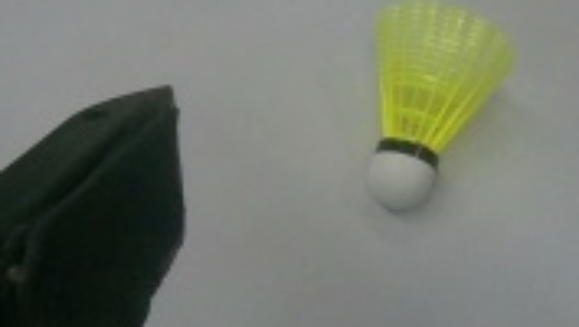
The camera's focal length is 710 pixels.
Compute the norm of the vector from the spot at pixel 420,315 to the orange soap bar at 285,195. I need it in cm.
No orange soap bar in view, so I can't say.
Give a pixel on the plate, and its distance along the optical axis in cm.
I can't find the plate in this picture.
How far into the scene is the shuttlecock, counting from the camera? I need it in cm.
28.6 cm
closer one? the spot at pixel 60,259 / the spot at pixel 181,40
The spot at pixel 60,259
